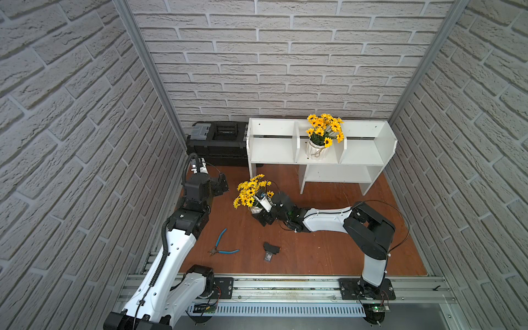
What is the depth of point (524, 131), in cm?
52.6
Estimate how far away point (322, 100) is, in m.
1.037
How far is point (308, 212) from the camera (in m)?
0.676
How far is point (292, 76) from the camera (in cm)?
93.8
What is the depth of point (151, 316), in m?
0.382
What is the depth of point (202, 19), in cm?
75.7
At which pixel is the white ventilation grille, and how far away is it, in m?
(282, 310), 0.720 m
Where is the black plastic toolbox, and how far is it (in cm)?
(213, 143), 101.6 cm
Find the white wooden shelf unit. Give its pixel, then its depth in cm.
(366, 146), 90.2 cm
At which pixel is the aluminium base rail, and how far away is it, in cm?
(269, 289), 76.8 cm
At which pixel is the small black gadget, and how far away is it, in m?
(270, 250), 0.835 m
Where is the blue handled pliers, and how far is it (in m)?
(215, 251), 0.840 m
